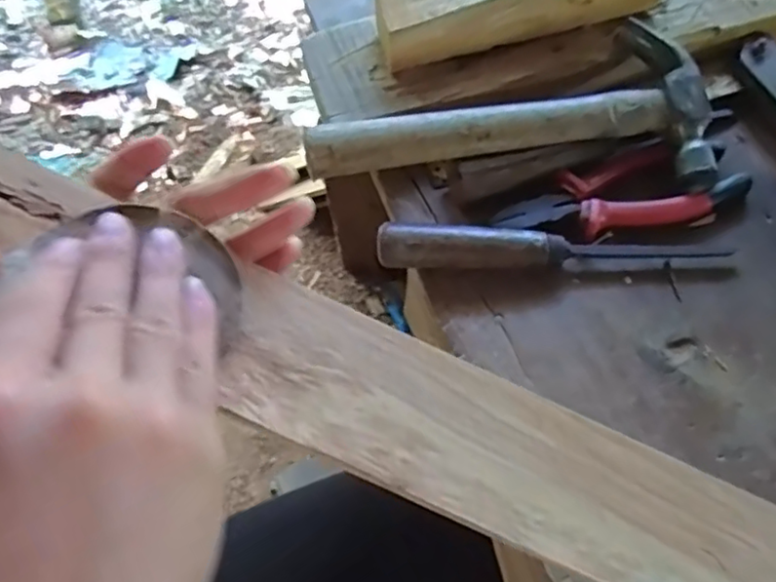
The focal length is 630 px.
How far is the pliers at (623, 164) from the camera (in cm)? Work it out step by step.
Edges: (491, 220), (751, 178)
Physical span across the line of sight ~ 18.4 cm
Span in the image = sqrt((751 - 491)**2 + (220 - 178)**2) = 263 px
Depth = focal length * physical span / span in the image = 630 * 18.4 / 263 = 44.1 cm
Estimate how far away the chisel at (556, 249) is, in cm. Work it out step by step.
Edges: (377, 252), (733, 252)
Physical span across the line of sight ~ 23.5 cm
Span in the image = 733 - 377 = 356 px
Depth = focal length * physical span / span in the image = 630 * 23.5 / 356 = 41.6 cm
